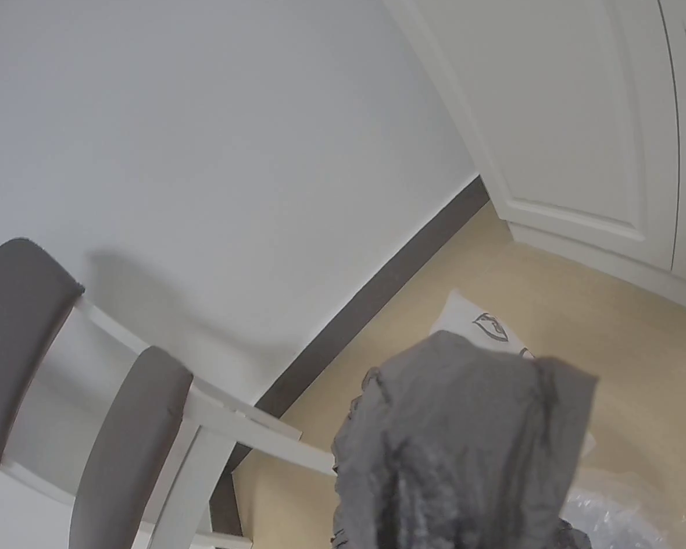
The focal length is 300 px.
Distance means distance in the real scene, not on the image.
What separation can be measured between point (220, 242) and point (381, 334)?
0.45m

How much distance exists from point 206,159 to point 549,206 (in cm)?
67.7

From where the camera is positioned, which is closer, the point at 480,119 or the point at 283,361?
the point at 480,119

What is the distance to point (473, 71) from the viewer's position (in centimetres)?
40.5

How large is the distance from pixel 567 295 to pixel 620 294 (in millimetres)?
105

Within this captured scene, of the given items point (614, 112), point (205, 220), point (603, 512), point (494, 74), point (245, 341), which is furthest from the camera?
point (245, 341)

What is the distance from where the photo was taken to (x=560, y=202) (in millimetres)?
442

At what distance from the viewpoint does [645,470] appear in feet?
0.70

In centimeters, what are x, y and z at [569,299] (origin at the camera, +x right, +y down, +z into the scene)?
(43.4, 3.4, 47.8)

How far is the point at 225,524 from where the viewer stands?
2.041 ft

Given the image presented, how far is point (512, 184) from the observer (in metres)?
0.53

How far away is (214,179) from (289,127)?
0.619 ft

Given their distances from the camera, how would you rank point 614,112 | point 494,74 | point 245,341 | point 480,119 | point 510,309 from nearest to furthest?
point 614,112, point 494,74, point 480,119, point 510,309, point 245,341

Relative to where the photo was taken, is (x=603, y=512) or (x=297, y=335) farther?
(x=297, y=335)

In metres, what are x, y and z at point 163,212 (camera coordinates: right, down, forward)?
(-0.375, -0.136, 0.609)

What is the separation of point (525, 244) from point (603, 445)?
0.50m

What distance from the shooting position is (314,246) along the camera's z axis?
29.36 inches

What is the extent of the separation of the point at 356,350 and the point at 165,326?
18.92 inches

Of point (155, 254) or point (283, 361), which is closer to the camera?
point (155, 254)

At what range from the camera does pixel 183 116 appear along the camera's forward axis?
0.57 m

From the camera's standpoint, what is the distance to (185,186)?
0.61m

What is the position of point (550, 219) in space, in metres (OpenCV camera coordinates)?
(0.386, -0.122, 0.492)

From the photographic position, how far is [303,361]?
2.681ft
